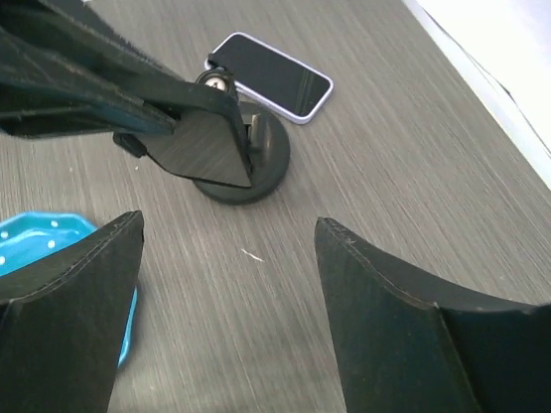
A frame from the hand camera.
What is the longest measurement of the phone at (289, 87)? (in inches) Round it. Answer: I'd say 6 inches.
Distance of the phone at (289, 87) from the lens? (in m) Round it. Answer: That's 0.46 meters.
